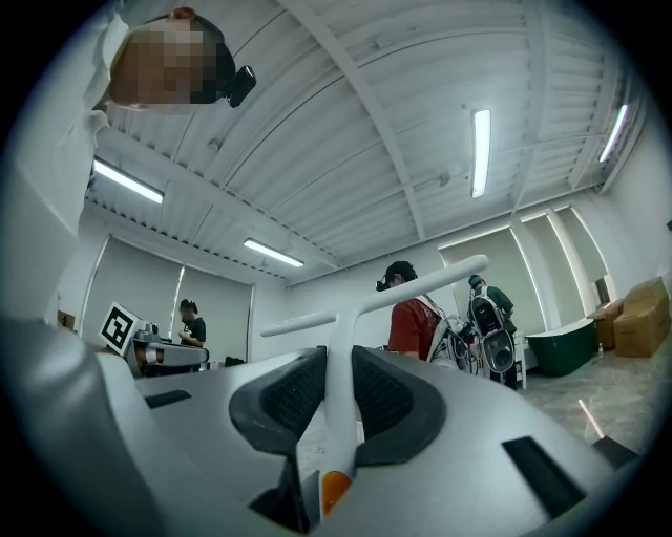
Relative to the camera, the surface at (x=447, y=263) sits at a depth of 260.7 cm.
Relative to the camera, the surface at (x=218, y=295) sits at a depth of 310.9 cm.
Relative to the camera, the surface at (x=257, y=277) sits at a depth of 391.3 cm.
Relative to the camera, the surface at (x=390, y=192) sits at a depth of 194.2 cm.
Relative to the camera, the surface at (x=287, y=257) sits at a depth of 268.1 cm.
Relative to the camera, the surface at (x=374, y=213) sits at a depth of 236.0 cm.
